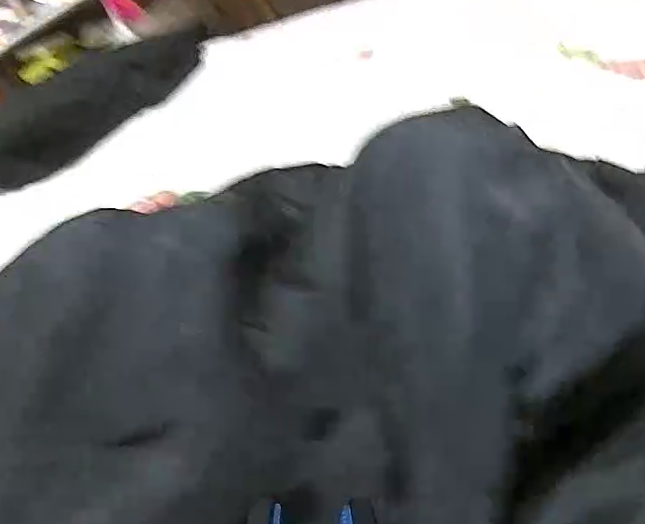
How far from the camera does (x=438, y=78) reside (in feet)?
1.829

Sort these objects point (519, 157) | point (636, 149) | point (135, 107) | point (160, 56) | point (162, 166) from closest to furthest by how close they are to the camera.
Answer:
point (519, 157) < point (636, 149) < point (162, 166) < point (135, 107) < point (160, 56)

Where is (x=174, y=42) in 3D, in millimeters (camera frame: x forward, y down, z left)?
(993, -435, 275)

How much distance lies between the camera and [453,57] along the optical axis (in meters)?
0.600

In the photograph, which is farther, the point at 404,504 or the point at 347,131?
the point at 347,131

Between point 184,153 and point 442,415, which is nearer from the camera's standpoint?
point 442,415

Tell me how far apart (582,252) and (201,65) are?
3.174 feet

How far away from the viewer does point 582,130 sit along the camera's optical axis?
389 millimetres

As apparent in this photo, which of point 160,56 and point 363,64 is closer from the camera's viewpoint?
point 363,64

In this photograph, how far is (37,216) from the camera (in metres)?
0.650

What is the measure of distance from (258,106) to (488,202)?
56.0 centimetres

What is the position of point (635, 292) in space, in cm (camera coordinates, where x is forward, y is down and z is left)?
(12.7, 0.4, -8.0)

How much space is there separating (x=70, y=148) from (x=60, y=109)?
0.064m

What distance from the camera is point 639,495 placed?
11.4 centimetres

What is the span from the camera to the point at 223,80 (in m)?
0.837

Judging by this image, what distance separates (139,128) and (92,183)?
16.4cm

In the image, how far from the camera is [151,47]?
957mm

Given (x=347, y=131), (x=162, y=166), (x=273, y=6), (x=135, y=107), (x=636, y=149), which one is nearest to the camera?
(x=636, y=149)

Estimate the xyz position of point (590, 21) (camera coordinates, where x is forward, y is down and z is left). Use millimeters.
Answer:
(604, -322, -332)

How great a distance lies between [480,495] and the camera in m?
0.119

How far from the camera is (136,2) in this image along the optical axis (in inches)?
50.27

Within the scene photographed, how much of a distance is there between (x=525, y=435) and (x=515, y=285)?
0.038m

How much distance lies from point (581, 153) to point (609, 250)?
0.267 metres
